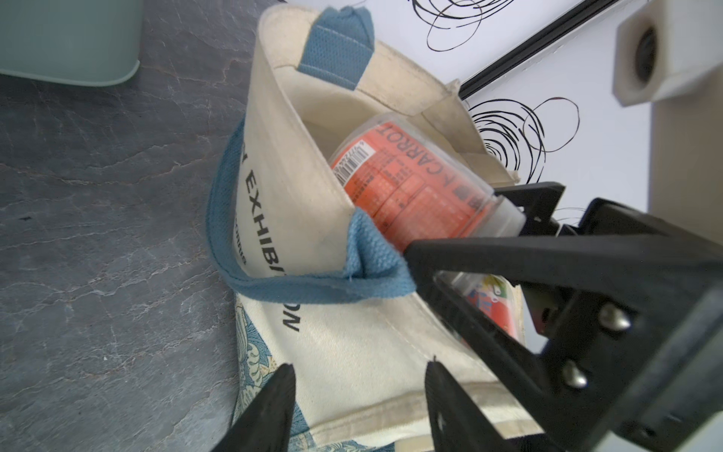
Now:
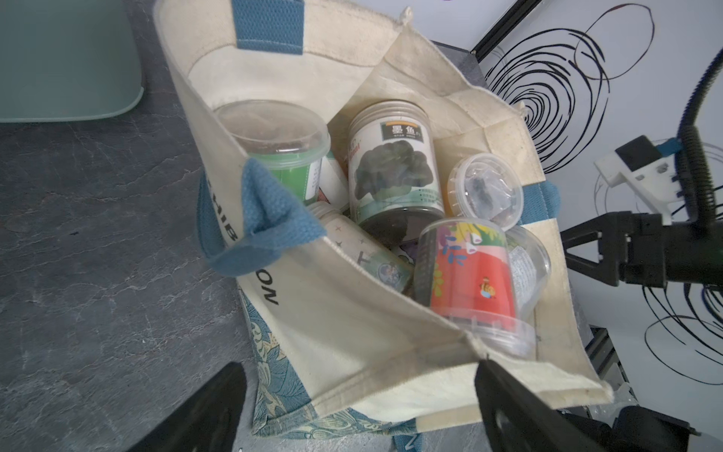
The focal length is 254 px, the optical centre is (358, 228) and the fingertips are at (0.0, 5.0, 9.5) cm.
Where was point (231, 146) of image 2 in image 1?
[332, 187]
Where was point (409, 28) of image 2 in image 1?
[455, 97]
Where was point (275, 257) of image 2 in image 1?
[355, 301]
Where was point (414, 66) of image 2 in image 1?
[445, 125]
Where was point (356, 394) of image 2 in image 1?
[371, 426]
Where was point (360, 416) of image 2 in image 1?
[351, 443]
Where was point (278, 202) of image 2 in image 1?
[385, 257]
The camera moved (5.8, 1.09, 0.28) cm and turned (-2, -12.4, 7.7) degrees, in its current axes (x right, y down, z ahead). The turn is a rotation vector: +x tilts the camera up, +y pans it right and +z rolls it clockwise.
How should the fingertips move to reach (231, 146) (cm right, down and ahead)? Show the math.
Match in image 1: (332, 187)
Lens distortion: small
Without the rotation = (332, 187) rotated by (2, 12.4, -7.7) degrees = (381, 178)
Parallax in x = 381 - 231 = 150 px
Pixels from centre = 381 - 358 = 23 px
Depth = (focal length * move right - pixels from centre * move ahead) / parallax = (254 * 5.8 - 23 * 0.28) / 150 = (1473.2 - 6.44) / 150 = 1466.76 / 150 = 9.8 cm
Right of the camera = (x - centre x) * depth / focal length = (231 - 358) * 9.8 / 254 = -4.9 cm
Down from the camera = (y - centre y) * depth / focal length = (146 - 228) * 9.8 / 254 = -3.2 cm
From the fingertips = (right, down, depth) - fingertips = (-4.9, -3.2, 9.8) - (0.0, 5.0, 9.5) = (-4.9, -8.2, 0.3) cm
If I closed now, would that point be between the fingertips? no
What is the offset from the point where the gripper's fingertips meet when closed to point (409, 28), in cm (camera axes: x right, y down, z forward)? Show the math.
Match in image 1: (455, 97)
Lens distortion: small
Without the rotation = (455, 97) rotated by (2, 12.4, -7.7) degrees = (505, 53)
Parallax in x = 505 - 409 = 96 px
Pixels from centre = 505 - 358 = 147 px
Depth = (focal length * move right - pixels from centre * move ahead) / parallax = (254 * 5.8 - 147 * 0.28) / 96 = (1473.2 - 41.16) / 96 = 1432.04 / 96 = 14.9 cm
Right of the camera ~ 3.0 cm
Down from the camera ~ -11.1 cm
From the fingertips = (right, down, depth) - fingertips = (3.0, -11.1, 14.9) - (0.0, 5.0, 9.5) = (3.0, -16.1, 5.4) cm
If I closed now, would that point be between the fingertips? no
